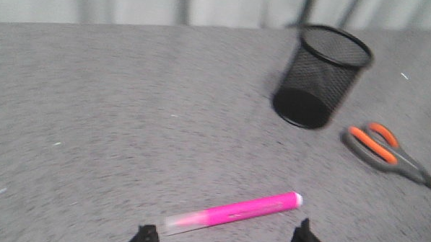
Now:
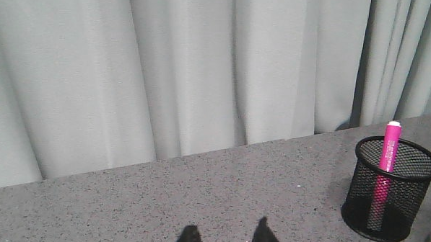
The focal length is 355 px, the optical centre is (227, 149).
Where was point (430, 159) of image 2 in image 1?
[364, 52]
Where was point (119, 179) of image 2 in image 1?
[35, 36]
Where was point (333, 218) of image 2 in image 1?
[263, 105]
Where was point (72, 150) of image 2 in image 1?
out of view
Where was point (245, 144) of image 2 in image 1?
[185, 24]
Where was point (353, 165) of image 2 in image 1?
[291, 61]
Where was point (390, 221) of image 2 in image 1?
[315, 109]
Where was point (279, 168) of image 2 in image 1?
[217, 53]
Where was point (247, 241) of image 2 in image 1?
[174, 115]
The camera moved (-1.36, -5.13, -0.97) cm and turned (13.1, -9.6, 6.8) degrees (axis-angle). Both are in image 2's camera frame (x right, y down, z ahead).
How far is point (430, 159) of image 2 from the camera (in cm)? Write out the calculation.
Match in image 1: (364, 52)
Lens distortion: small
Without the rotation = (364, 52) rotated by (-13.1, 9.6, -6.8) degrees = (422, 112)
Parallax in y = 112 - 159 = -47 px
Pixels from centre = 112 - 149 = -37 px
Depth = (focal length · move down - pixels from centre · move ahead) / parallax = (355 · (-5.13) - (-37) · (-0.97)) / (-47) = (-1821.15 - 35.89) / (-47) = -1857.04 / (-47) = 39.5 cm
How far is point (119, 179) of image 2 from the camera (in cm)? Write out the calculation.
Match in image 1: (35, 36)
Lens distortion: small
Without the rotation = (35, 36) rotated by (-13.1, 9.6, -6.8) degrees = (105, 143)
Parallax in y = 143 - 179 = -36 px
Pixels from centre = 143 - 149 = -6 px
Depth = (focal length · move down - pixels from centre · move ahead) / parallax = (355 · (-5.13) - (-6) · (-0.97)) / (-36) = (-1821.15 - 5.82) / (-36) = -1826.97 / (-36) = 50.7 cm
